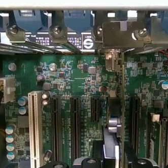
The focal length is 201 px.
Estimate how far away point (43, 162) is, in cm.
21.1
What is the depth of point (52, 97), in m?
0.202
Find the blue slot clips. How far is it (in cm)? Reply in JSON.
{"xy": [79, 19], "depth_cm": 8.1}
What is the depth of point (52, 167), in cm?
10.0
